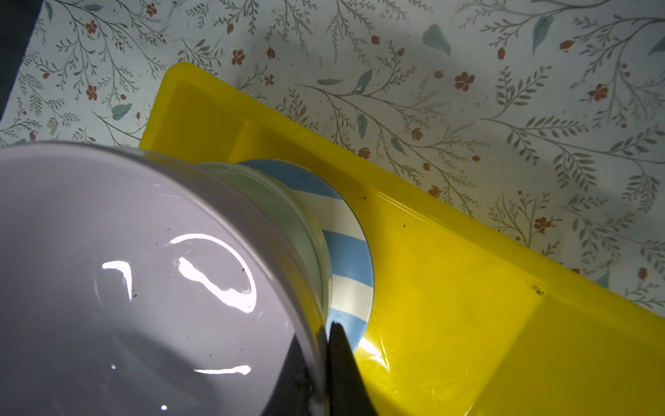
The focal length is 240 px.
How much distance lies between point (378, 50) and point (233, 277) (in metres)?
0.23

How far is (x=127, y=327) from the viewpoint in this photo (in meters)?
0.12

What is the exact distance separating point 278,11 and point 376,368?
0.37 metres

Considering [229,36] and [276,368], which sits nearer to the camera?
[276,368]

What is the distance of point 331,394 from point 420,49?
26.5cm

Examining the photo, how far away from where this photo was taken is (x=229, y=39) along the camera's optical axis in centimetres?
25.5

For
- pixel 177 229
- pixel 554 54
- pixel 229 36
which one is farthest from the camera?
pixel 229 36

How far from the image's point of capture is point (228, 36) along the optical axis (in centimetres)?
25.5

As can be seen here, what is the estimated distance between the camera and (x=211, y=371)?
0.13 metres

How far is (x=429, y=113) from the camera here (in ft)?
0.76

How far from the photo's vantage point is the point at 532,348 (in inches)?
8.43

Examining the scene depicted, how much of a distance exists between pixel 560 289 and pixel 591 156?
149 mm

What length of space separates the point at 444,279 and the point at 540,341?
3.25 inches

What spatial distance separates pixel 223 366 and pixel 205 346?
1.4cm

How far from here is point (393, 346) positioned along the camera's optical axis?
24.8 centimetres

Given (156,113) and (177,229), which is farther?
(156,113)

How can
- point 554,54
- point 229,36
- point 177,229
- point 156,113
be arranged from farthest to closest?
point 229,36, point 554,54, point 156,113, point 177,229

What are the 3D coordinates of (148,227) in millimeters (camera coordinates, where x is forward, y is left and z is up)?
(106, 86, -9)

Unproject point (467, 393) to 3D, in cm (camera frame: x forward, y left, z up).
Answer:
(24.0, -13.1, -16.8)

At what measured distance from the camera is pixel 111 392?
4.49 inches

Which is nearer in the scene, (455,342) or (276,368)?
(276,368)

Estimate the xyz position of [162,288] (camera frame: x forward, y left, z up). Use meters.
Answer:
(0.119, 0.089, -0.039)

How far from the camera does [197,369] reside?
0.13 metres
